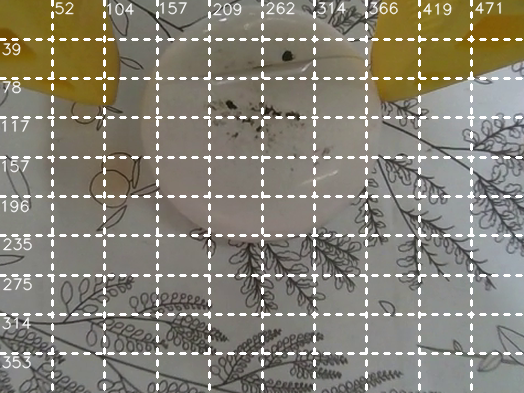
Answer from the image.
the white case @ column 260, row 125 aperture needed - 51 millimetres
